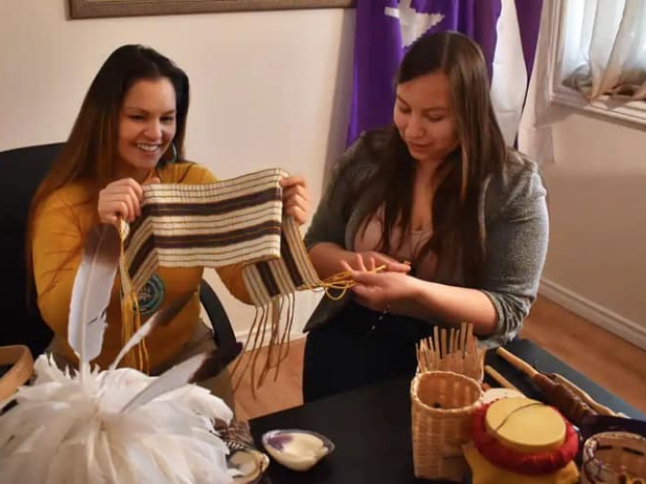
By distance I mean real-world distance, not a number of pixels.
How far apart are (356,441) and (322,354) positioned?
540mm

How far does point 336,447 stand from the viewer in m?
1.12

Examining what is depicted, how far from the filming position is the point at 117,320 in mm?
1466

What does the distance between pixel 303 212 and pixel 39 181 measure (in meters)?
0.69

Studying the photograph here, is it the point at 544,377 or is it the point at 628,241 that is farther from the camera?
the point at 628,241

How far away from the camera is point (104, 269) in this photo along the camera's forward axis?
3.09ft

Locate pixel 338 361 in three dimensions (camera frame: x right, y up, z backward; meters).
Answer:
(0.03, -0.25, -1.64)

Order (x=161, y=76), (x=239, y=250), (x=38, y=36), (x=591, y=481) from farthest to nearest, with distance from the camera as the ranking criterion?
1. (x=38, y=36)
2. (x=161, y=76)
3. (x=239, y=250)
4. (x=591, y=481)

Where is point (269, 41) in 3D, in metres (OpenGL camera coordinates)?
(-0.16, 0.61, -2.34)

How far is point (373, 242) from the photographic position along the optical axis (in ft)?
5.34

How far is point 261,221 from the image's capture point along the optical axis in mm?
1220

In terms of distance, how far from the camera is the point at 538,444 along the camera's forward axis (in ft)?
3.06

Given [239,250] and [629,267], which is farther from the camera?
[629,267]

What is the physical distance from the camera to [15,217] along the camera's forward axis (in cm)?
159

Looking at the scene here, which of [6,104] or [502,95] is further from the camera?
[502,95]

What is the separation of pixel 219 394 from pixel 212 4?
3.92 ft

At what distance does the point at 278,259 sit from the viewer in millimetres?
1257

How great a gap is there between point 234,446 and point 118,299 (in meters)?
0.51

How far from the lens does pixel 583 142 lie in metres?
2.89

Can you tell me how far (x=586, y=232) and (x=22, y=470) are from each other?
255 cm

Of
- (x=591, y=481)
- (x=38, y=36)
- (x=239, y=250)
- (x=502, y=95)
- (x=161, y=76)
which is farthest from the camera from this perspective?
(x=502, y=95)

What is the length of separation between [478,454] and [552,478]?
9 cm

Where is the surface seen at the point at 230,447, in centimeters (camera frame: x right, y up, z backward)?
(-12, -27, -102)
